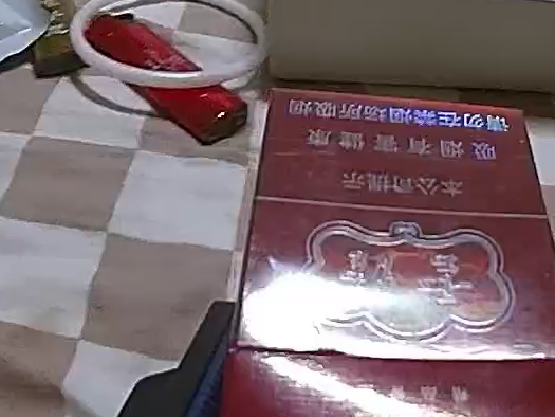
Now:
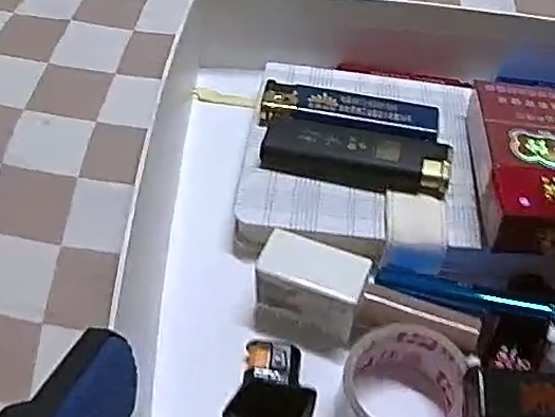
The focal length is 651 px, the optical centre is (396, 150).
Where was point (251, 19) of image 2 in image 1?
out of view
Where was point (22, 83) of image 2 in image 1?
out of view
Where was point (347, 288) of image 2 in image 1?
out of view
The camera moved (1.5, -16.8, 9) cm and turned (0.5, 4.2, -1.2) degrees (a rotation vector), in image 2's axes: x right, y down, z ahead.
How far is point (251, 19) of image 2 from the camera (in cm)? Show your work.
Same point in image 1: out of view, so can't triangulate
Depth by eye ≈ 32.3 cm
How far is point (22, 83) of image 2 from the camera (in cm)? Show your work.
Same point in image 1: out of view, so can't triangulate
Depth by eye ≈ 29.5 cm
